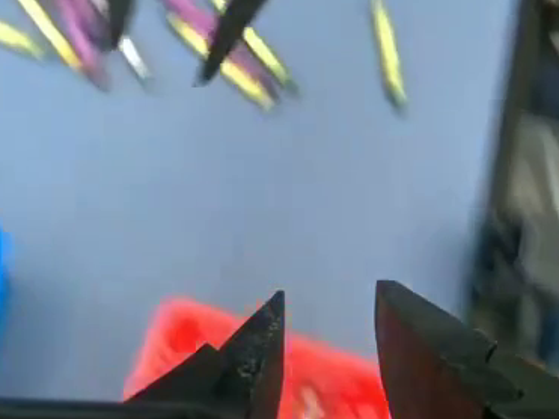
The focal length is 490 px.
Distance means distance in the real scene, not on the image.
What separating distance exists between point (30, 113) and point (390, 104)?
23.5 cm

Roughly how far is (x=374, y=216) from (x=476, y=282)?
7.4 cm

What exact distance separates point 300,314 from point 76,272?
12.6 cm

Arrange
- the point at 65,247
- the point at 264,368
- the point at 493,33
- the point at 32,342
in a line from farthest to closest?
the point at 493,33
the point at 65,247
the point at 32,342
the point at 264,368

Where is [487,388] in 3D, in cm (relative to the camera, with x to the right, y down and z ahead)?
(2.6, 2.3, 6.1)

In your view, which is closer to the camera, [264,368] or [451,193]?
[264,368]

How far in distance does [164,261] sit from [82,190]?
6.3cm

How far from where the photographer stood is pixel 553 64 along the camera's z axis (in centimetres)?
68.0

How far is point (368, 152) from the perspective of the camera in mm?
329

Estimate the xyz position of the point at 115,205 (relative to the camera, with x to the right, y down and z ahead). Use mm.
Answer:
(-94, -2, 279)

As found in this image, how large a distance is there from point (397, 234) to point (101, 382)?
193mm

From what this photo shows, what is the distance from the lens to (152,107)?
1.005 ft

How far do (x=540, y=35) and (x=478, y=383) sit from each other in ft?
1.41

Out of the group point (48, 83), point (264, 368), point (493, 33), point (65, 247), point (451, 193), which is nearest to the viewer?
point (264, 368)

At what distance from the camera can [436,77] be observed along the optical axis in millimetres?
367

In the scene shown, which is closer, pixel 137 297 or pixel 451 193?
pixel 137 297

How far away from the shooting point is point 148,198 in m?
0.28

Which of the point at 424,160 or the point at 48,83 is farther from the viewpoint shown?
the point at 424,160

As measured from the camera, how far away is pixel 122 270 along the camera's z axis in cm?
26.7

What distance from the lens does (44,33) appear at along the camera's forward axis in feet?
1.01

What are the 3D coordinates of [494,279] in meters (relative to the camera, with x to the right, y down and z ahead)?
(0.124, 0.040, 0.281)

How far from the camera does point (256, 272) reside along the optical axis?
0.28 m

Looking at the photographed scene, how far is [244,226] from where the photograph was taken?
29.1 cm
